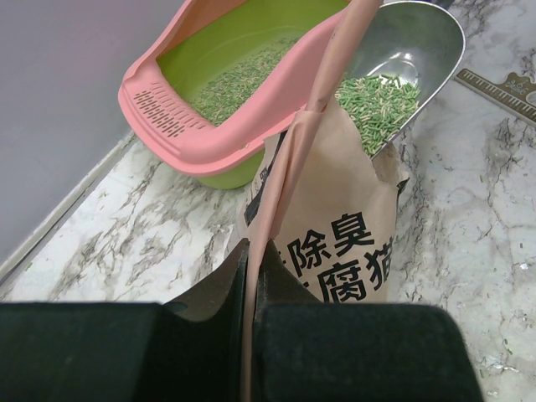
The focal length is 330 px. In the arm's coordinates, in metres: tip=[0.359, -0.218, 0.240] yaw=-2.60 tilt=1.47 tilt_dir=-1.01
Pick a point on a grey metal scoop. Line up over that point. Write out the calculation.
Grey metal scoop: pixel (414, 41)
Going straight down, the gripper lands at: (312, 344)
Error right in the image ~ 0.114 m
Error up in the image ~ 0.170 m
Image right, in the arm's axes = (cos(yaw), sin(yaw)) = (cos(-2.60), sin(-2.60)) = (-0.857, -0.516)
Image up, in the arm's axes = (-sin(yaw), cos(yaw)) = (0.516, -0.857)
Move = error right * image right + error up * image up = 0.114 * (-0.857, -0.516) + 0.170 * (0.516, -0.857) = (-0.010, -0.205) m
New position = tip + move = (0.359, -0.218) + (-0.010, -0.205) = (0.349, -0.423) m
Distance to move = sqrt((-0.010)**2 + (-0.205)**2) = 0.205 m
Already lined up (within 0.02 m)? 0.205 >= 0.02, so no
